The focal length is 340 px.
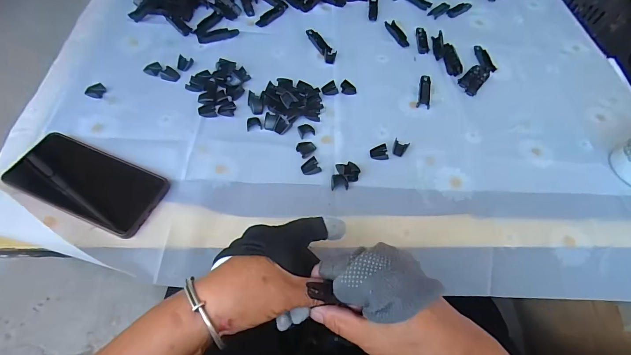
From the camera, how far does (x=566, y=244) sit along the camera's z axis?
382 mm

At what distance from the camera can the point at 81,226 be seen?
1.163ft

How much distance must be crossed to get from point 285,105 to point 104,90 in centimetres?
24.6

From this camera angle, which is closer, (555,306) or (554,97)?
(554,97)

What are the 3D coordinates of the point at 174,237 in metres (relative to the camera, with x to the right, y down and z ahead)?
(-0.149, 0.063, 0.356)

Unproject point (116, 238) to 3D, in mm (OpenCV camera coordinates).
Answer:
(-207, 63, 352)

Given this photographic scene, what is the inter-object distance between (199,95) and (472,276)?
41.2 centimetres

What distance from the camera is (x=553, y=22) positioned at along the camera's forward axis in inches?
24.68

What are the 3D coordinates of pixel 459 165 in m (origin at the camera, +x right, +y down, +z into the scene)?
(0.184, -0.015, 0.432)

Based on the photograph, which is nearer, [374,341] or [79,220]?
[374,341]

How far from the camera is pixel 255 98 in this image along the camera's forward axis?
0.47 metres

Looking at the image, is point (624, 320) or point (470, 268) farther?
point (624, 320)

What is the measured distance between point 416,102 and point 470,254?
0.23 metres

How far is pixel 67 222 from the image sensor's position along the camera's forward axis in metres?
0.35

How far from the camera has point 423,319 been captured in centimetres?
24.3

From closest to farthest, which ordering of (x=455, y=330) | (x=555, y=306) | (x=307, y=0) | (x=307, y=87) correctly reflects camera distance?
(x=455, y=330), (x=307, y=87), (x=307, y=0), (x=555, y=306)

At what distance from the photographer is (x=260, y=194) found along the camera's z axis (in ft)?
1.30

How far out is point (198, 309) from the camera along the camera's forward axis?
0.788ft

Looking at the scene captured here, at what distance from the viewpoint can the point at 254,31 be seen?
55.0 centimetres

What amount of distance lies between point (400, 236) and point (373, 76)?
0.26m

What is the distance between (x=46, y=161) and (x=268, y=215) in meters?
0.28

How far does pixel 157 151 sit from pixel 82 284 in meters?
0.56

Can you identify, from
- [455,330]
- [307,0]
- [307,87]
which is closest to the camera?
[455,330]
